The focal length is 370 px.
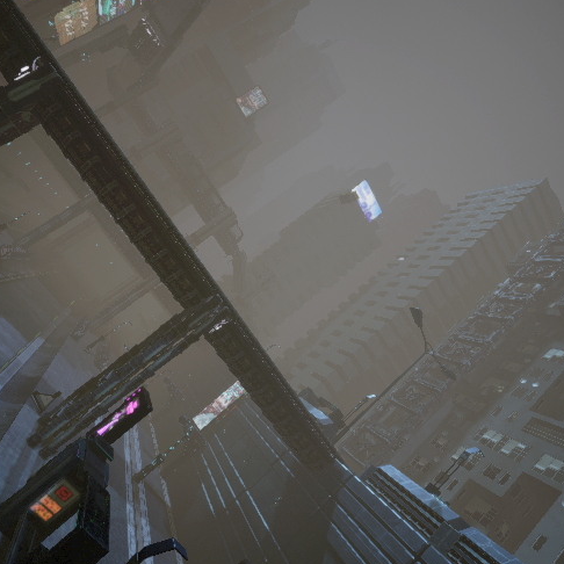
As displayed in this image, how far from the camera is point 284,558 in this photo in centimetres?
2002

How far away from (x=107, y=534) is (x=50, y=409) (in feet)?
50.1

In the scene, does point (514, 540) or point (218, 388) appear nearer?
point (514, 540)

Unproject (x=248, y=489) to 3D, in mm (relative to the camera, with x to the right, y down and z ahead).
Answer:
(-2512, 15370, 26604)

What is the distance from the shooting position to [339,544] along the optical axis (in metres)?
19.1

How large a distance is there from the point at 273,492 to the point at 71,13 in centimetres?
6636

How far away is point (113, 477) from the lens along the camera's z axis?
23.2m

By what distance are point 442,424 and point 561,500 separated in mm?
12100

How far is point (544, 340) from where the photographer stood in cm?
4238

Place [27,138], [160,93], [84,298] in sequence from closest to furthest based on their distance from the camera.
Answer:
[27,138]
[84,298]
[160,93]

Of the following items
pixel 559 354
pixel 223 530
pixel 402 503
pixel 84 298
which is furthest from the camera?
pixel 84 298

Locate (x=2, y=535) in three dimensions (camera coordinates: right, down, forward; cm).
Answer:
(-977, 888, 1202)

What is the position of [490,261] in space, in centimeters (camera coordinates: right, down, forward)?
(3899, -355, 7264)

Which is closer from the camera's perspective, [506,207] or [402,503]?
[402,503]

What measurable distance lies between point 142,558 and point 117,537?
523 inches

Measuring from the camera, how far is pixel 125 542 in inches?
744

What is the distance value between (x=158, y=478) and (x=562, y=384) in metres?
39.9

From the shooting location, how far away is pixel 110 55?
78.5 metres

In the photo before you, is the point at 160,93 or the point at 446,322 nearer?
the point at 446,322

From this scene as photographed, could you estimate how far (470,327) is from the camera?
50.6 metres

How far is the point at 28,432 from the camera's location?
18109mm

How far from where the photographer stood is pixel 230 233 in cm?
6952

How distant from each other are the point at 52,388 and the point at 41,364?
13.0 ft
